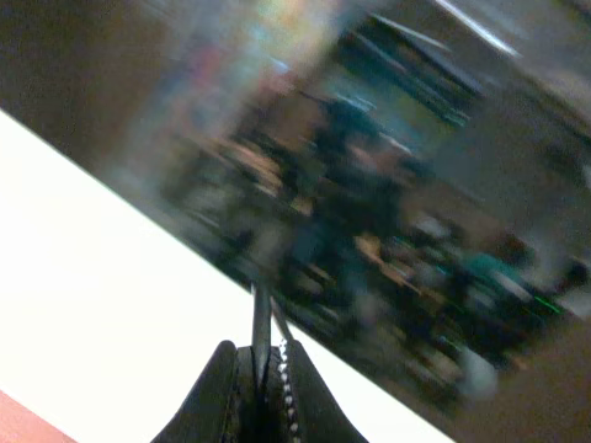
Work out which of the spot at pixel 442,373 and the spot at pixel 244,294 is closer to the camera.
The spot at pixel 244,294.
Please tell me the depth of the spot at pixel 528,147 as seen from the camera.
3.04 metres.
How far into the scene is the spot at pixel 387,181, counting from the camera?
2.64 metres.
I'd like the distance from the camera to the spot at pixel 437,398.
2.38 metres.
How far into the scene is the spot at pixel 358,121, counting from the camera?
2.72 metres.
